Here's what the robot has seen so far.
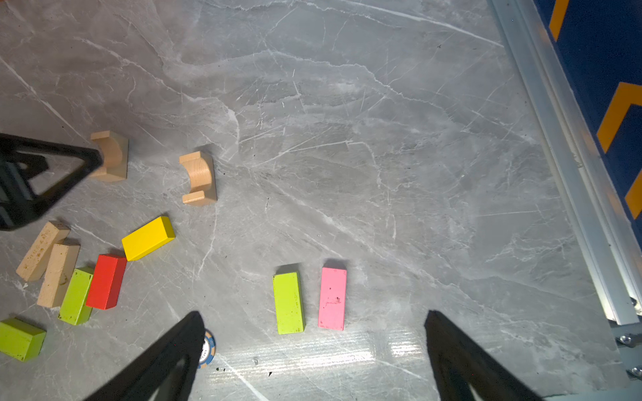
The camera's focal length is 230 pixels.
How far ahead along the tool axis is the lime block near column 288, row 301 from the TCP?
11.6 centimeters
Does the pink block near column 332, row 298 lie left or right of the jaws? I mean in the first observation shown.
right
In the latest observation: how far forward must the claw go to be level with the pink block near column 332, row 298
11.3 centimeters
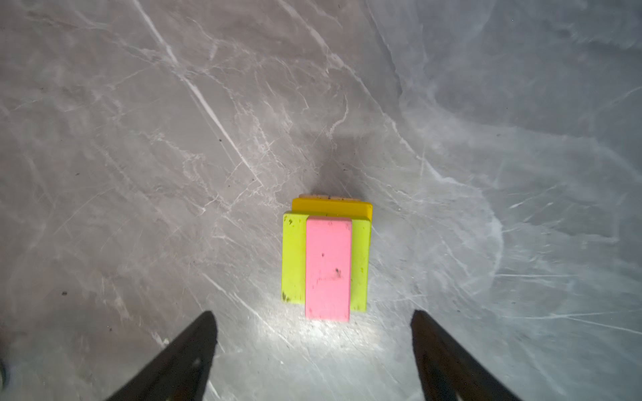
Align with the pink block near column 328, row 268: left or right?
right
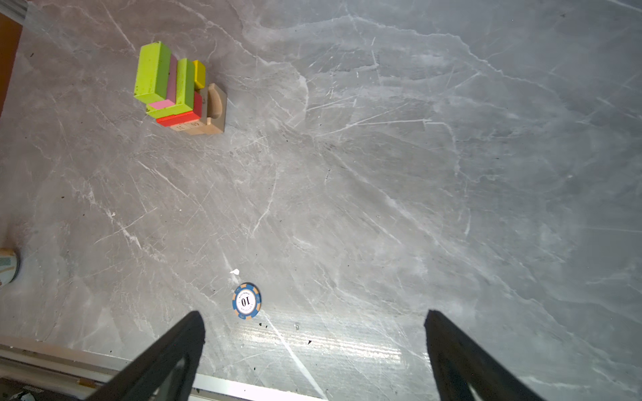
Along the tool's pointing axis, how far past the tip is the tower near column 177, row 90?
23.9 centimeters
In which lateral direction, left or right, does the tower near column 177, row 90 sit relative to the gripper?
left
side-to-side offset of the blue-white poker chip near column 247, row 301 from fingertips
8.2 centimeters to the left
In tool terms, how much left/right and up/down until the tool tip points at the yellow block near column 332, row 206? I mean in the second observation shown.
1.6 centimeters to the right, 0.5 centimeters up
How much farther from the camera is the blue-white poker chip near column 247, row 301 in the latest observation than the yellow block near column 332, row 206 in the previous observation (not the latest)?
11.8 centimeters
